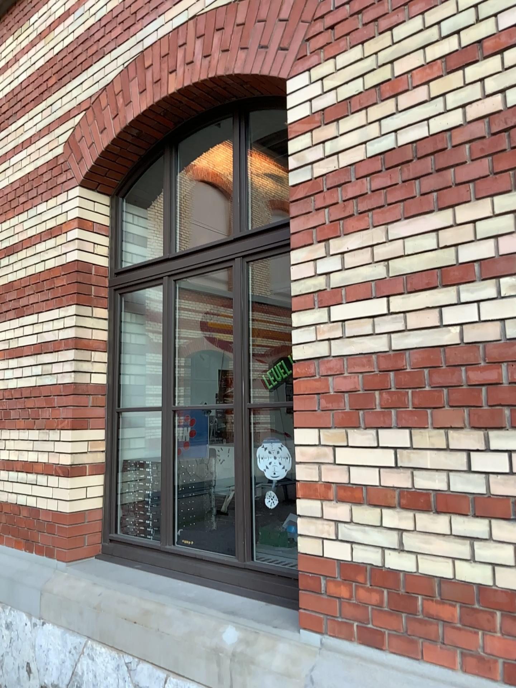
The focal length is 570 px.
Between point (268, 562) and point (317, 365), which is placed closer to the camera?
point (317, 365)

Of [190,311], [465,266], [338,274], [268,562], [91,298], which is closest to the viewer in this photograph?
[465,266]

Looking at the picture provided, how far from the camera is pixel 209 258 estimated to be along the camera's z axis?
3.15 metres

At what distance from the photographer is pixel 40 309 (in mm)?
3887

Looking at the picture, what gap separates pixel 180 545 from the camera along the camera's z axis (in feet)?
10.5

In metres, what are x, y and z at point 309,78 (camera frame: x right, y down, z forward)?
(0.23, -1.13, 2.48)

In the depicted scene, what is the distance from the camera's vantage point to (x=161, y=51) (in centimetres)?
325

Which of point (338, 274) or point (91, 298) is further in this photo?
point (91, 298)

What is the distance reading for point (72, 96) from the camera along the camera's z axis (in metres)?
3.85

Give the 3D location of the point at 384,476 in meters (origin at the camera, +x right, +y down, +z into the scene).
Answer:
(0.46, 0.51, 2.07)

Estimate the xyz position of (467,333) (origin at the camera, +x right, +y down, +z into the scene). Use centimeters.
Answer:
(71, -1, 191)

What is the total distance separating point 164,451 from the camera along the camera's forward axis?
11.2 feet

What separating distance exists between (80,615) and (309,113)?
9.18 ft

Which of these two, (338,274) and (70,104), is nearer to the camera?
(338,274)

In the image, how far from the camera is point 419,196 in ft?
6.85

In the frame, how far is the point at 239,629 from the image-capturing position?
240cm

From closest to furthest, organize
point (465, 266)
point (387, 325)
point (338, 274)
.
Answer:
point (465, 266), point (387, 325), point (338, 274)

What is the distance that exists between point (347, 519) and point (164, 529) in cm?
158

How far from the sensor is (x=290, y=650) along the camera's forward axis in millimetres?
2207

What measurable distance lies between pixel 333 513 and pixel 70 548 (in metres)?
2.01

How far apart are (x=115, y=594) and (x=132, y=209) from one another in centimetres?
249

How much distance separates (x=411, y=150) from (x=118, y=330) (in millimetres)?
2328

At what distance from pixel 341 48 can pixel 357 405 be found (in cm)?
148
